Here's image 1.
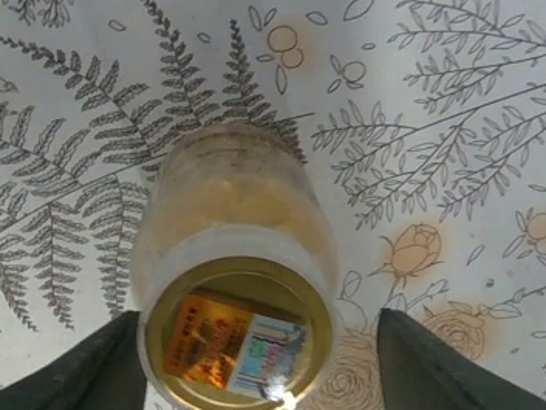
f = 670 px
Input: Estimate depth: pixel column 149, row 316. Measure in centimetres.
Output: 12.7 cm
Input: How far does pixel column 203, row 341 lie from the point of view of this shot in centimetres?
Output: 12.9 cm
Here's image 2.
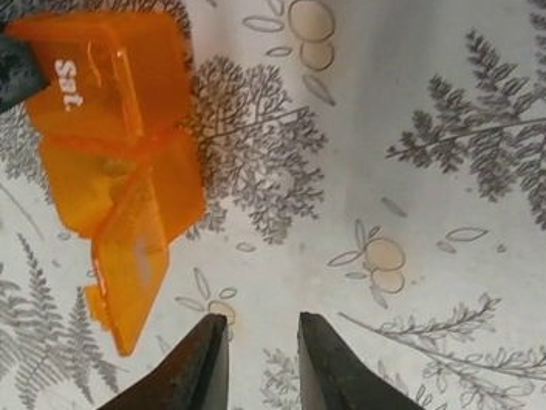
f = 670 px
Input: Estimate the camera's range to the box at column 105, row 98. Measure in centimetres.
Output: 15.5 cm
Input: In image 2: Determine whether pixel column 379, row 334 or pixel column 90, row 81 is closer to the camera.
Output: pixel column 90, row 81
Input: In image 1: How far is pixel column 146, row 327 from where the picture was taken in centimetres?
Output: 12.8 cm
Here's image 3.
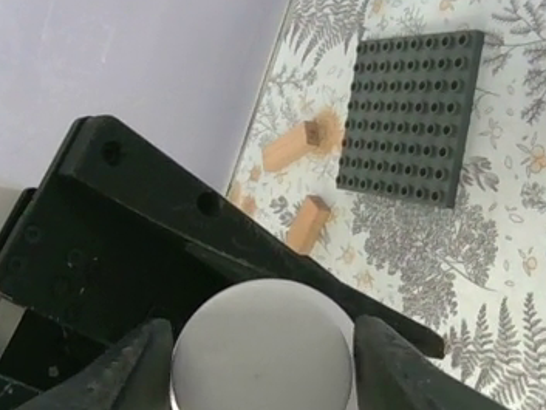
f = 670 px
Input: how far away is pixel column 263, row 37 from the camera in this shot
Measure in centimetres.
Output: 75.5 cm
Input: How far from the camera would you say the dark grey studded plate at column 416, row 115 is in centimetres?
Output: 51.7 cm
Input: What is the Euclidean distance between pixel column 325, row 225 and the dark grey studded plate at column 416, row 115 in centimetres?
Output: 14.4 cm
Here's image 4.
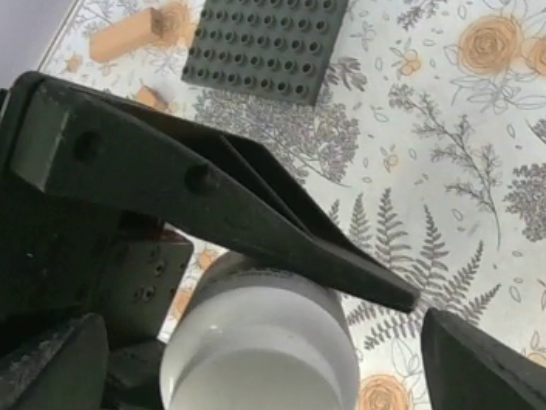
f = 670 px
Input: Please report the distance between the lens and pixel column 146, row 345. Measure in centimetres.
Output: 23.2 cm
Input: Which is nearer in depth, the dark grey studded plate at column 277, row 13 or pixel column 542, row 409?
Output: pixel column 542, row 409
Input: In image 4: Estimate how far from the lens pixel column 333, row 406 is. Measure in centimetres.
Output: 14.2 cm
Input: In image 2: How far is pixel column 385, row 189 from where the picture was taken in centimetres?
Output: 16.1 cm
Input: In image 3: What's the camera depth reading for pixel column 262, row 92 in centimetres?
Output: 72.7 cm
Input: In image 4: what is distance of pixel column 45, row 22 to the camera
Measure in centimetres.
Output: 72.1 cm
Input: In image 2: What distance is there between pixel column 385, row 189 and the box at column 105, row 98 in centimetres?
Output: 6.9 cm
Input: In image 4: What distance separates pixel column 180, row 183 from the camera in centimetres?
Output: 16.8 cm
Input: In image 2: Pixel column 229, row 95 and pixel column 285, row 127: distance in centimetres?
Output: 1.6 cm
